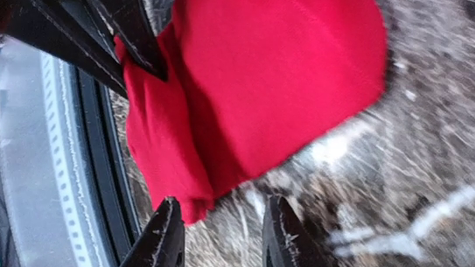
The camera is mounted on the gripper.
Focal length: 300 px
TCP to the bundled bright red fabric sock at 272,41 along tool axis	1.7 inches.
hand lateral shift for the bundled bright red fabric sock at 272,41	Right by 0.6 inches.
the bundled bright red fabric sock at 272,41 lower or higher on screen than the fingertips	Higher.
